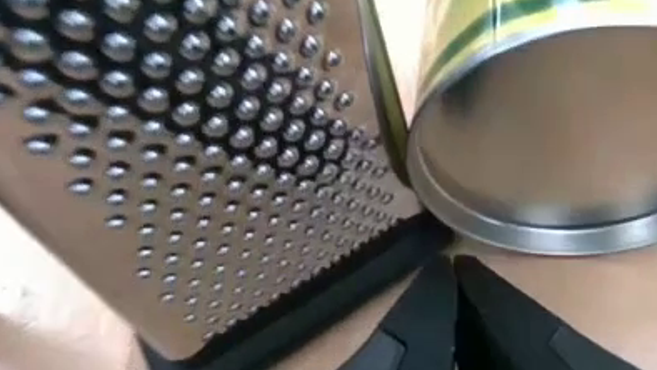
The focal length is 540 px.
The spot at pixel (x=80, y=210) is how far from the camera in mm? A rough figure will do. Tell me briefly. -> Roughly 83 mm from the viewpoint.
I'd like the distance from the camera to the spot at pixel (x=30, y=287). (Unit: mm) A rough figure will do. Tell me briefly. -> About 160 mm from the camera.
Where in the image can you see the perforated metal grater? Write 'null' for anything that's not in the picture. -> (x=144, y=110)
